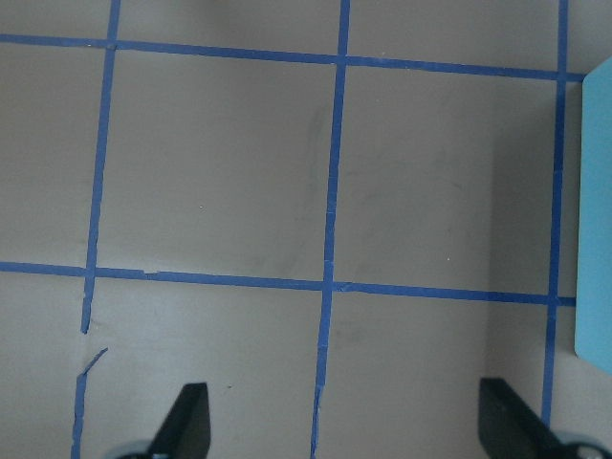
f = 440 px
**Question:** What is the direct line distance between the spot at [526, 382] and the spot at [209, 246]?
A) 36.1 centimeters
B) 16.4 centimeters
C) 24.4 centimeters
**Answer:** A

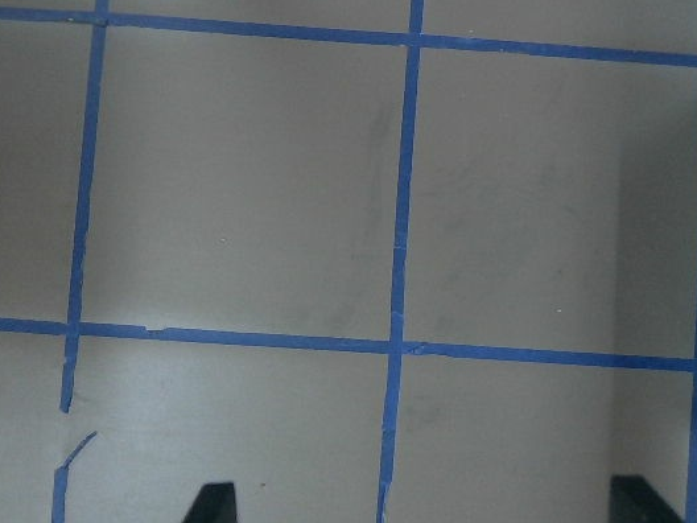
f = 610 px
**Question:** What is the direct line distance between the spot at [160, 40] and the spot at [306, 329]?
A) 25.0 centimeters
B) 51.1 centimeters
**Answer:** A

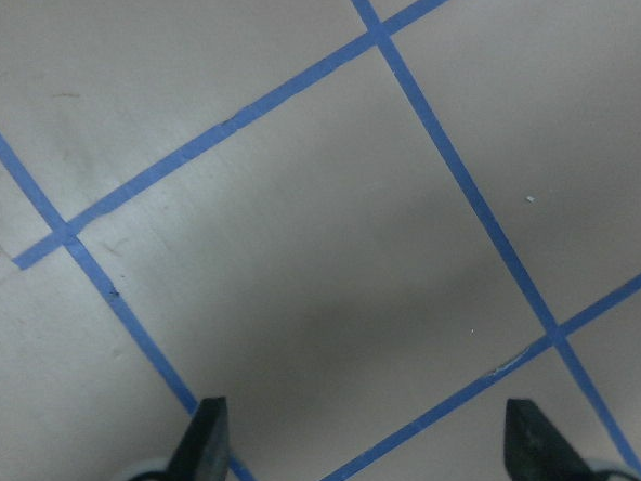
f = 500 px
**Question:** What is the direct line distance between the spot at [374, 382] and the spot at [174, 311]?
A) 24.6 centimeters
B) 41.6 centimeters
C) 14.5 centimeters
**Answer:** C

